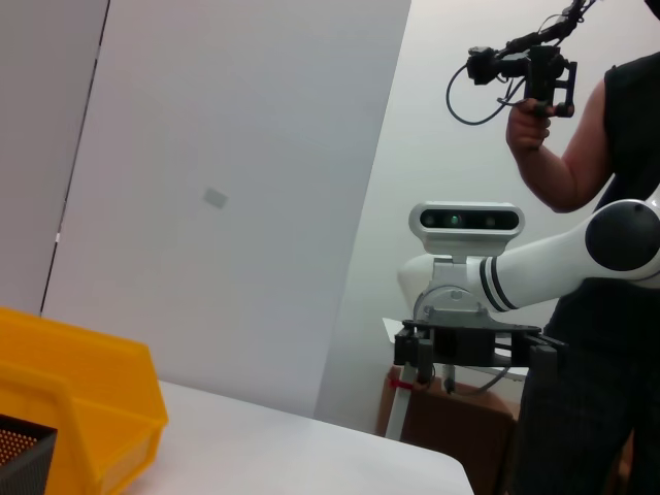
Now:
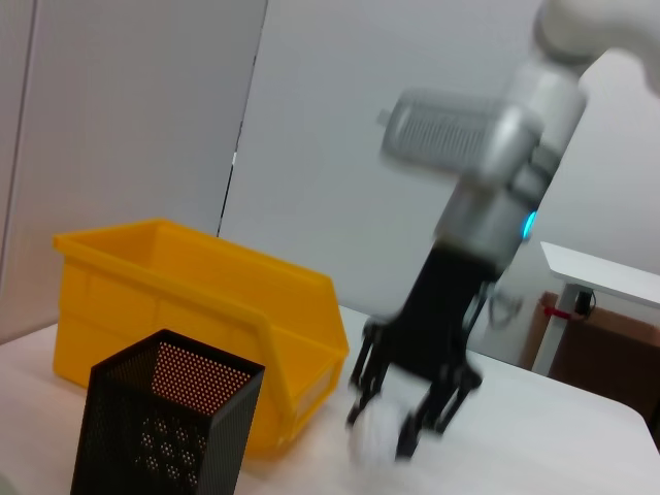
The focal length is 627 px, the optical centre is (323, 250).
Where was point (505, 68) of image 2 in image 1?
[317, 151]
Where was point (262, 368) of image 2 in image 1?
[52, 432]
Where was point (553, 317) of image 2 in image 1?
[398, 388]
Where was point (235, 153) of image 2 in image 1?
[58, 233]
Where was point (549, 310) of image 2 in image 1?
[394, 382]
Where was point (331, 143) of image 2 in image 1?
[158, 221]
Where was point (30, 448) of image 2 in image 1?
out of view
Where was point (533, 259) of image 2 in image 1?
[378, 334]
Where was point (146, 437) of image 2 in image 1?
out of view
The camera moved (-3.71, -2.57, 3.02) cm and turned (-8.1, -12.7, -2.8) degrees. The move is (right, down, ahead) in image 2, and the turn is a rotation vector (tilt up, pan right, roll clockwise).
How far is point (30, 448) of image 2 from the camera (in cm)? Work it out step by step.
In image 1: out of view, so can't triangulate
Depth by eye ≈ 42.4 cm
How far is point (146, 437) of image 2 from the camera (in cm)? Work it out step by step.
In image 1: out of view, so can't triangulate
Depth by eye ≈ 32.3 cm
